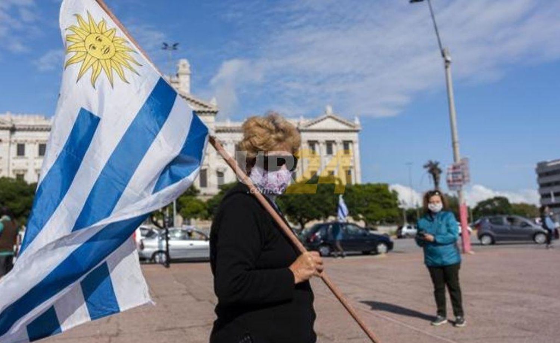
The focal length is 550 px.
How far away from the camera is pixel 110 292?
3010 millimetres

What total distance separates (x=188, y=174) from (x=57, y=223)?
2.37 ft

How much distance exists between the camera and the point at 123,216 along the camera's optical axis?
2.83 m

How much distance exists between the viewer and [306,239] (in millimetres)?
24016

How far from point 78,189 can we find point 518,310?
6763mm

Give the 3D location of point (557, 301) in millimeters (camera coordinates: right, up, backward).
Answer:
(4162, -1956, -8273)

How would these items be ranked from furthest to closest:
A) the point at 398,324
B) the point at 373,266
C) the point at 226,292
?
the point at 373,266, the point at 398,324, the point at 226,292

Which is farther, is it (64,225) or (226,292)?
(64,225)

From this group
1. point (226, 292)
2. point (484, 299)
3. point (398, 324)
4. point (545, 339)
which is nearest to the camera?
point (226, 292)

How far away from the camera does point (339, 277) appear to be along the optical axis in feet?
44.8

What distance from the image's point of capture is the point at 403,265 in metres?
16.2

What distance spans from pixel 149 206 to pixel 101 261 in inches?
14.6

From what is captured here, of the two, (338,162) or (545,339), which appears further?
(545,339)

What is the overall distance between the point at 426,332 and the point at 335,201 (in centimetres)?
5868

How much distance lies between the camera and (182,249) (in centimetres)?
2192

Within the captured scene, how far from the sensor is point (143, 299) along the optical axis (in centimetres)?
310

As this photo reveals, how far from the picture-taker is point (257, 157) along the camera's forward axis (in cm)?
264

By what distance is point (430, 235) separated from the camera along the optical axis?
7.18 meters

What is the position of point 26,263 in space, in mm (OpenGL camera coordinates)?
(-1213, -439, -2643)

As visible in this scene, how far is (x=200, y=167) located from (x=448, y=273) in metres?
4.87

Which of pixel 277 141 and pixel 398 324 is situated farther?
pixel 398 324

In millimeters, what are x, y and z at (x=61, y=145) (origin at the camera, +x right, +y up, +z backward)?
(-1193, 142, -3012)

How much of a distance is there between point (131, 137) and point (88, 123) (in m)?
0.26
